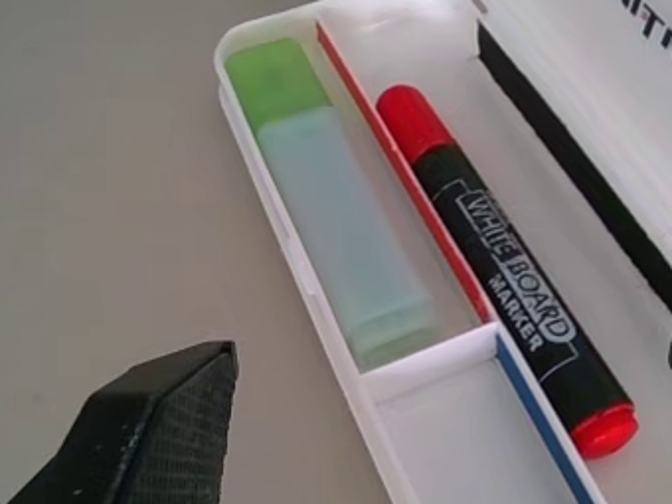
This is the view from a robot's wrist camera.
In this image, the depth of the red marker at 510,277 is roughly 0.194 metres.
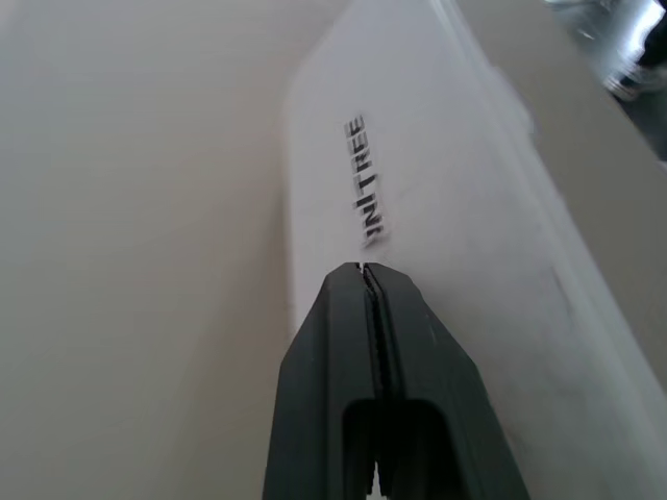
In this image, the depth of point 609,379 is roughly 0.068 metres.
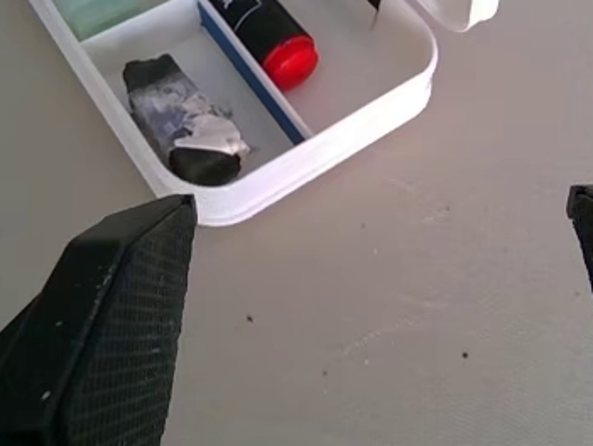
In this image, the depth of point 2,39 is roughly 0.209 metres.
